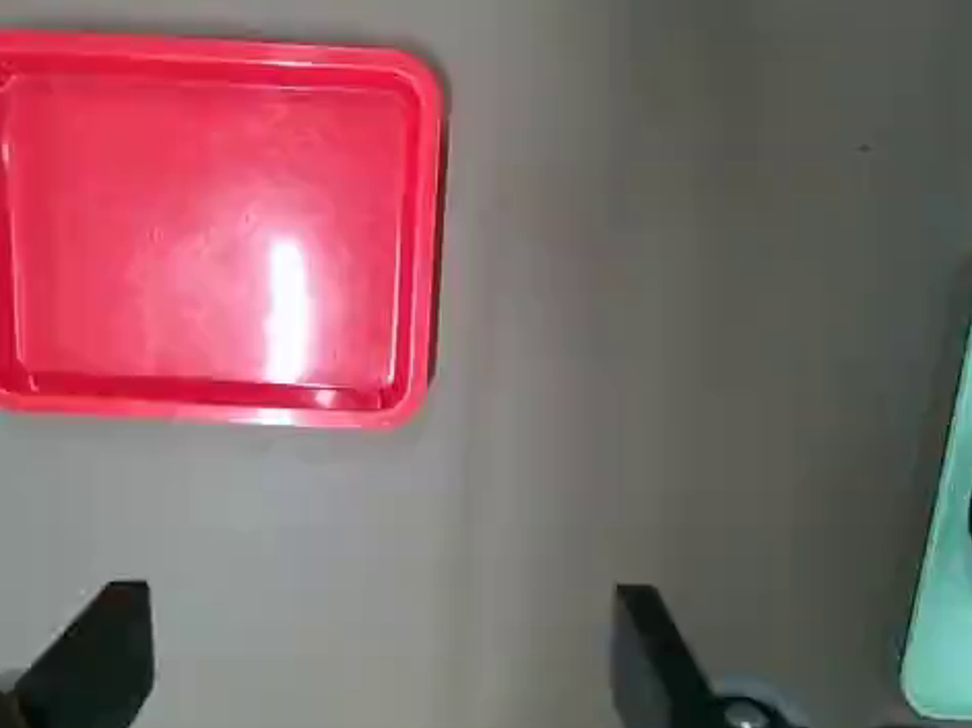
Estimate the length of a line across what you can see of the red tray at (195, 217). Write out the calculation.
Real size ~ 25.9 cm
Opposite edges: (181, 414), (200, 39)
Size in pixels = sqrt((200 - 181)**2 + (414 - 39)**2) = 375 px
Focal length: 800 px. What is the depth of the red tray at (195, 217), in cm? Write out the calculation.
Depth = focal length * real size / size in pixels = 800 * 25.9 / 375 = 55.3 cm
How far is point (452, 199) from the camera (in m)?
0.578
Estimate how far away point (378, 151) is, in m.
0.571
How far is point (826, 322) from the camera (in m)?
0.597
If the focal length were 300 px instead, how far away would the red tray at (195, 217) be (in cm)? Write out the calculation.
Depth = focal length * real size / size in pixels = 300 * 25.9 / 375 = 20.7 cm
